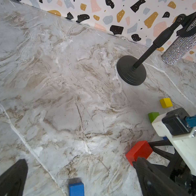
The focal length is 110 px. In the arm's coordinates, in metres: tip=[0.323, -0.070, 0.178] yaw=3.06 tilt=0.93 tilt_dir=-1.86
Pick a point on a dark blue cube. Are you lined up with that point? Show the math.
Dark blue cube: at (76, 187)
Spot straight below the gripper: (60, 161)
Error right in the picture ≈ 0.034 m
Error up in the picture ≈ -0.042 m
Picture right, in the arm's axes = (cos(yaw), sin(yaw)) = (cos(3.06), sin(3.06)) = (-0.997, 0.082)
Picture up, in the arm's axes = (-sin(yaw), cos(yaw)) = (-0.082, -0.997)
Move = error right × picture right + error up × picture up = 0.034 × (-0.997, 0.082) + (-0.042) × (-0.082, -0.997) = (-0.030, 0.045) m
New position = tip + move = (0.323, -0.070) + (-0.030, 0.045) = (0.293, -0.025) m
Length of the move = √((-0.030)² + 0.045²) = 0.054 m
Lined up (within 0.02 m)? 0.054 ≥ 0.02, so no
